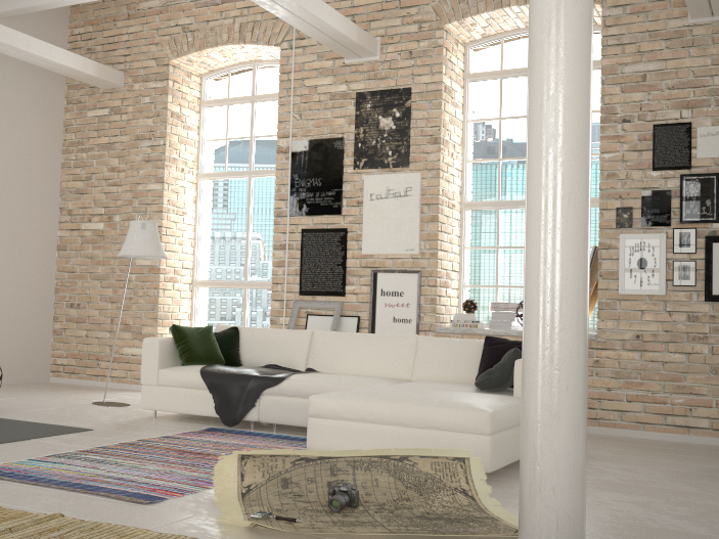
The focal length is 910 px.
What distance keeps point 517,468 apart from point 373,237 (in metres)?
3.56

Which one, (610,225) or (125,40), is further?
(125,40)

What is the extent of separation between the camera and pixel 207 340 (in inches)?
303

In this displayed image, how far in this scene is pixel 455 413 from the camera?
5.24 meters

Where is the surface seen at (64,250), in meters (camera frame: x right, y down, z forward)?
(-3.52, -0.23, 10.60)

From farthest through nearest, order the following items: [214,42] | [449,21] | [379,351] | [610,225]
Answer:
[214,42], [449,21], [610,225], [379,351]

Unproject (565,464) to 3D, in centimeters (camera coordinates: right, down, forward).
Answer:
(74, 71, 344)

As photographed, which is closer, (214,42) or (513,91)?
(513,91)

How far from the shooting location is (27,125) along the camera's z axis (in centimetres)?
1017

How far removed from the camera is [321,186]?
923cm

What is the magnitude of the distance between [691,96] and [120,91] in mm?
6104

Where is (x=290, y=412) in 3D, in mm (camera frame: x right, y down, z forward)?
(-518, 1076, 6858)

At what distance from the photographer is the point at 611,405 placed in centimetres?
801

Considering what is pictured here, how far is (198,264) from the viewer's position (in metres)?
10.6

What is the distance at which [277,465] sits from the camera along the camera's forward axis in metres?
4.59

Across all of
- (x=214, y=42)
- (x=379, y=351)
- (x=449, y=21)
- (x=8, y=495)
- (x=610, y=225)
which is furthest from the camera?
(x=214, y=42)

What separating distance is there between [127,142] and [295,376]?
461 cm

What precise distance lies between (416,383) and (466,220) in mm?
2995

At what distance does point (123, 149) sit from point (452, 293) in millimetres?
4170

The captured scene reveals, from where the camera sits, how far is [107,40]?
1053cm

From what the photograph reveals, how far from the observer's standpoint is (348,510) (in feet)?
14.1

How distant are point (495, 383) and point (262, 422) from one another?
85.2 inches
